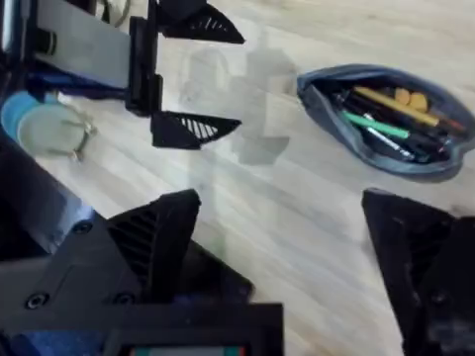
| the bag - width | 116 mm |
